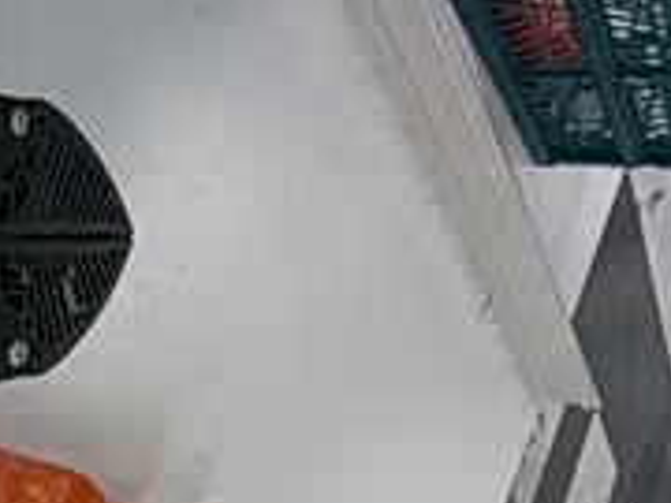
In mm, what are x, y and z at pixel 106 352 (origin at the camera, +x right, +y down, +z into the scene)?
(-77, 34, 276)

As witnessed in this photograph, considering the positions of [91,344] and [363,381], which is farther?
[363,381]

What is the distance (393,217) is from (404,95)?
6.2 centimetres

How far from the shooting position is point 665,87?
1.412 feet

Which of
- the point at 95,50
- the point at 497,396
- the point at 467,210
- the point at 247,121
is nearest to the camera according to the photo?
the point at 95,50

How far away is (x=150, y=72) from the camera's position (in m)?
0.278

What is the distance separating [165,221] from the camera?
290 millimetres

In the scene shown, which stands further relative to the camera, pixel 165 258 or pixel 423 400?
pixel 423 400

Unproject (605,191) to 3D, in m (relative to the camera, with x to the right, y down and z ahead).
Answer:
(0.230, -0.051, 0.677)

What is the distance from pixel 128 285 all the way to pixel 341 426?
0.153 metres

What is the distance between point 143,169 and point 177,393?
3.31 inches

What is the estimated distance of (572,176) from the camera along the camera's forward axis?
60.6cm

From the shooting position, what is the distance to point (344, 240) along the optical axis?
14.96 inches

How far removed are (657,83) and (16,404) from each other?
354mm

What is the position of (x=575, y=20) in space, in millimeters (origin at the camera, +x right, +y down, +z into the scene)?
(124, -119, 408)

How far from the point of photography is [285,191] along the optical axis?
341mm

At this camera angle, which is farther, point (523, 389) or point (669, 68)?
point (523, 389)

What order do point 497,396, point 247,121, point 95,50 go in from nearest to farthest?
1. point 95,50
2. point 247,121
3. point 497,396

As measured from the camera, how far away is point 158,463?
0.985ft

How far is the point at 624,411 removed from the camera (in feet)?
11.758

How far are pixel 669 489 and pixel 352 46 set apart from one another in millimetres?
4812

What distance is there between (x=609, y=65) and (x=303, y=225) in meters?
0.200

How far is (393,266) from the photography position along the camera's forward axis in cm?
41.5
